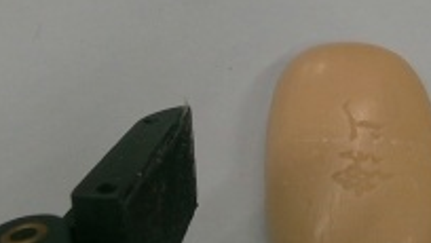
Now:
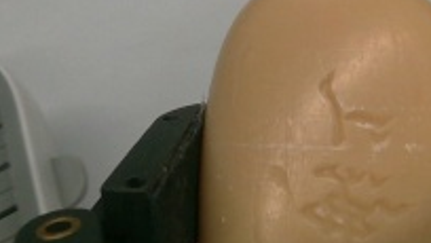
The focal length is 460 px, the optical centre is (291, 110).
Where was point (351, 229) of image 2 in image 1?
moved
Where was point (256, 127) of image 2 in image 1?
moved
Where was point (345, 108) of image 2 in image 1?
moved
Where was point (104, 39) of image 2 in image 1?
out of view
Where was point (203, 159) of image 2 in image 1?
on the gripper
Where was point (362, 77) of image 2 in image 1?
moved
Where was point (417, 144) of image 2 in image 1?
moved
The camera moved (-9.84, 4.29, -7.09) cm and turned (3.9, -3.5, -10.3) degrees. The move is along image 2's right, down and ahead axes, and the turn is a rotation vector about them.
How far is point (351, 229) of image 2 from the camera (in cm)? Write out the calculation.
In image 1: it moved, so can't triangulate
Estimated depth ≈ 7.4 cm
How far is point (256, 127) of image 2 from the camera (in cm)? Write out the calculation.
In image 1: it moved, so can't triangulate
Estimated depth ≈ 8.0 cm
